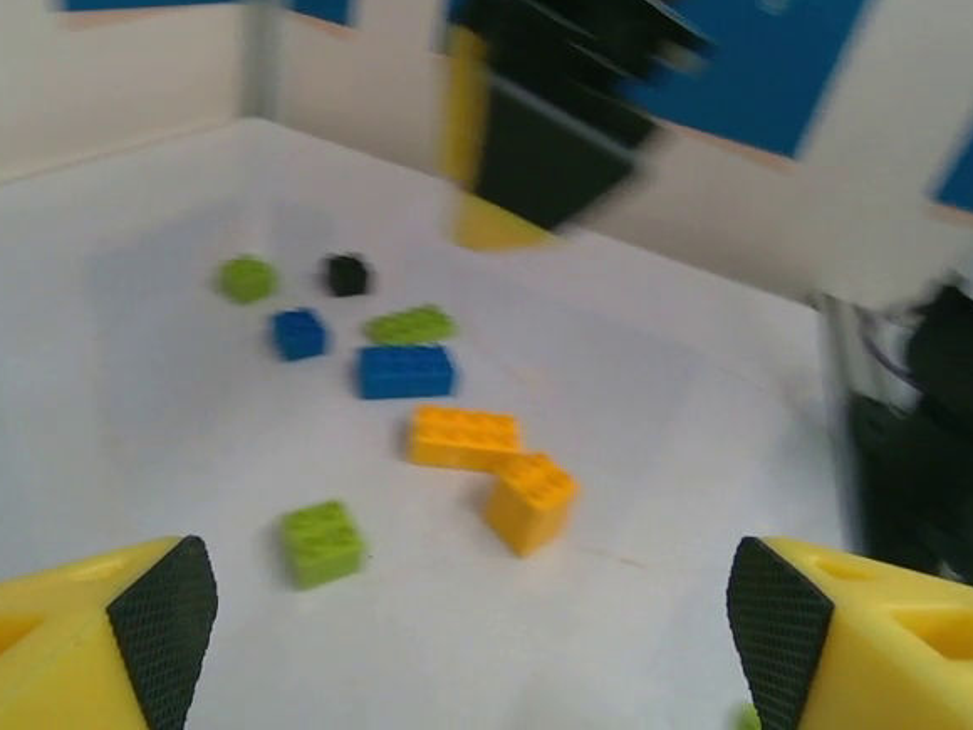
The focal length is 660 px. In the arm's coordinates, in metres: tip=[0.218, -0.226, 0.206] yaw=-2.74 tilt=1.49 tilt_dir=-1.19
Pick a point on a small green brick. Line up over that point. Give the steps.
Small green brick: at (322, 541)
Spot straight below the gripper: below the image
Offset right in the image ≈ -0.040 m
Offset up in the image ≈ 0.147 m
Image right, in the arm's axes = (cos(yaw), sin(yaw)) = (cos(-2.74), sin(-2.74)) = (-0.920, -0.391)
Image up, in the arm's axes = (-sin(yaw), cos(yaw)) = (0.391, -0.920)
Move = offset right × image right + offset up × image up = -0.040 × (-0.920, -0.391) + 0.147 × (0.391, -0.920) = (0.094, -0.120) m
New position = tip + move = (0.218, -0.226) + (0.094, -0.120) = (0.312, -0.346) m
Length of the move = √(0.094² + (-0.120)²) = 0.152 m
Lined up to begin with (within 0.02 m)? 0.152 ≥ 0.02, so no
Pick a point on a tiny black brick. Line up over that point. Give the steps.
Tiny black brick: at (349, 272)
Spot straight below the gripper: below the image
Offset right in the image ≈ -0.064 m
Offset up in the image ≈ 0.399 m
Image right, in the arm's axes = (cos(yaw), sin(yaw)) = (cos(-2.74), sin(-2.74)) = (-0.920, -0.391)
Image up, in the arm's axes = (-sin(yaw), cos(yaw)) = (0.391, -0.920)
Move = offset right × image right + offset up × image up = -0.064 × (-0.920, -0.391) + 0.399 × (0.391, -0.920) = (0.215, -0.342) m
New position = tip + move = (0.218, -0.226) + (0.215, -0.342) = (0.433, -0.568) m
Length of the move = √(0.215² + (-0.342)²) = 0.404 m
Lined up to begin with (within 0.02 m)? 0.404 ≥ 0.02, so no
